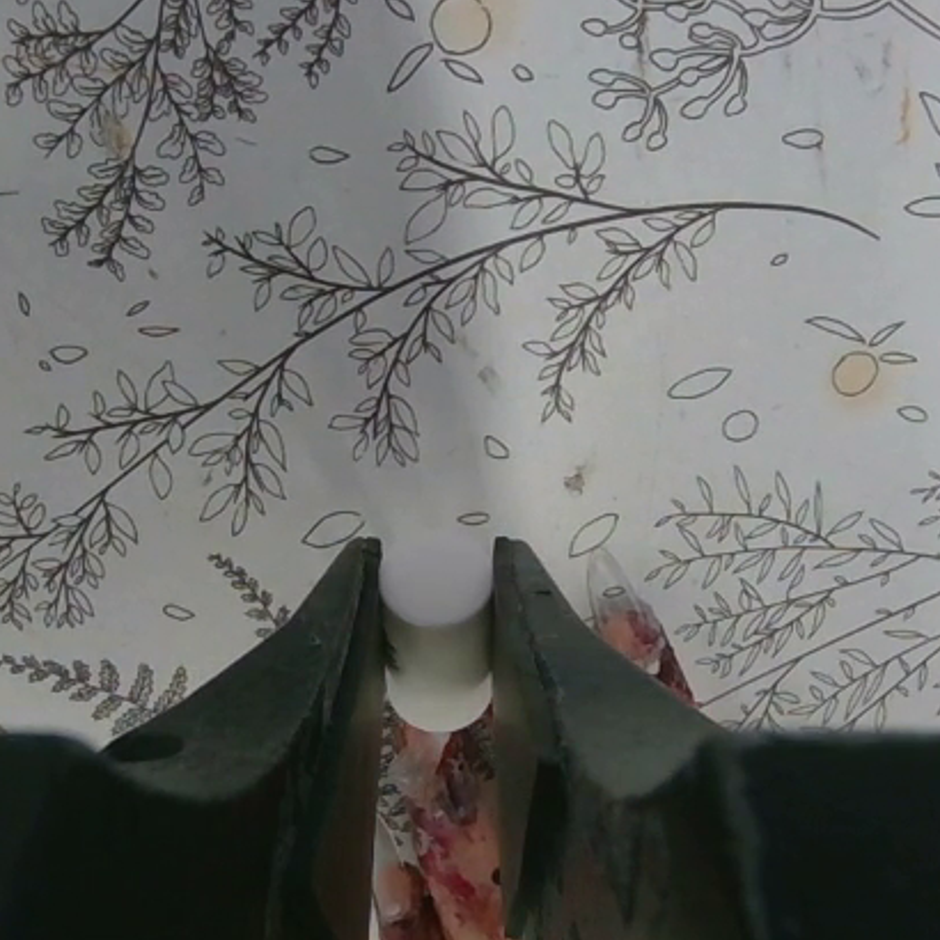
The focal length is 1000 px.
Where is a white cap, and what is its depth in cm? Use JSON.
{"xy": [439, 615], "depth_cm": 12.5}
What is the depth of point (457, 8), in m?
0.147
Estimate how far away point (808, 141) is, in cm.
16.1
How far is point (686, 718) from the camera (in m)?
0.081
